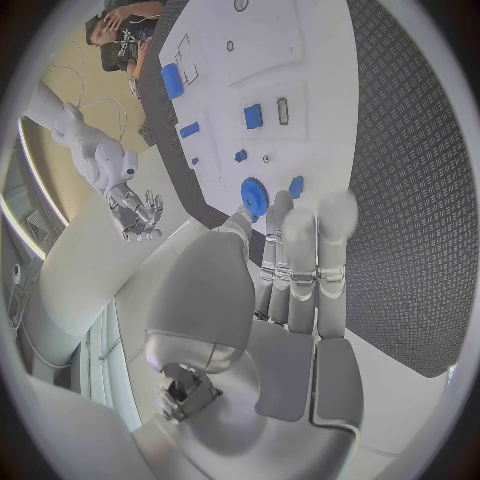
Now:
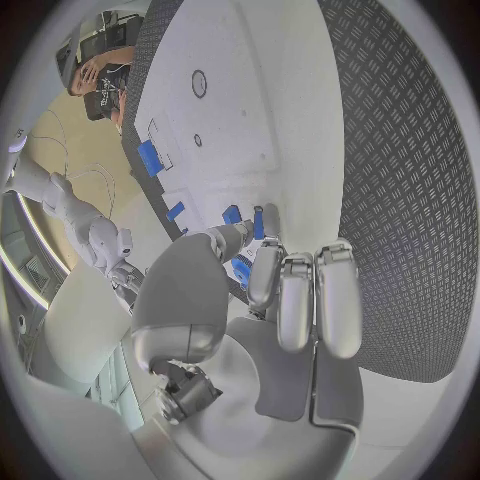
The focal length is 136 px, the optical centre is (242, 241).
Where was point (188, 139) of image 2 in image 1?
[220, 48]
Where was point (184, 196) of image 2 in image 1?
[201, 114]
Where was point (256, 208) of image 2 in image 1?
[279, 100]
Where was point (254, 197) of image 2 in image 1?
[278, 92]
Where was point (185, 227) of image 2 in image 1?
[195, 156]
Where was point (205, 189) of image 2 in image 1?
[226, 99]
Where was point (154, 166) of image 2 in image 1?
[175, 87]
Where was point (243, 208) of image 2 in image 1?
[265, 104]
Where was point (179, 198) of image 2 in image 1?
[196, 118]
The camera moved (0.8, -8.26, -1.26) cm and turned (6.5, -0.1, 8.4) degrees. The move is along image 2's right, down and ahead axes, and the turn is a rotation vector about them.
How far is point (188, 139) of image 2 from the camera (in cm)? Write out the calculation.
Match in image 1: (220, 48)
Lens distortion: too large to triangulate
Estimated depth: about 14.3 cm
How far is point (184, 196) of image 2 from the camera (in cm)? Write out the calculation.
Match in image 1: (201, 114)
Lens distortion: too large to triangulate
Estimated depth: about 22.9 cm
